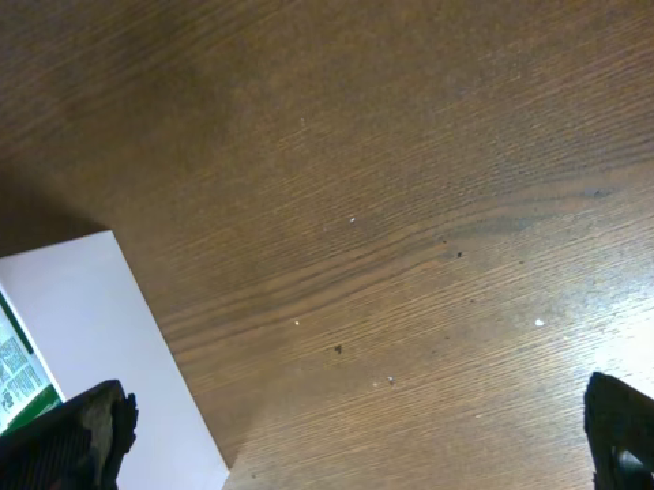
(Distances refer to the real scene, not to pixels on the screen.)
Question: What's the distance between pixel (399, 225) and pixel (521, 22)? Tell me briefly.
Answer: 0.130 m

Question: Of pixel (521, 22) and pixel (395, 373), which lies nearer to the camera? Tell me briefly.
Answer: That would be pixel (521, 22).

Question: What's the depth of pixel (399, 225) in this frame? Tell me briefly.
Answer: 0.267 m from the camera.

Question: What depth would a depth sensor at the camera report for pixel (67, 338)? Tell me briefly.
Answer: Approximately 0.225 m.

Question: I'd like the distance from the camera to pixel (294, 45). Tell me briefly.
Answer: It's 0.255 m away.

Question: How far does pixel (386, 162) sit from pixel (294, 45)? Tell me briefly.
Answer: About 0.086 m, straight-line.

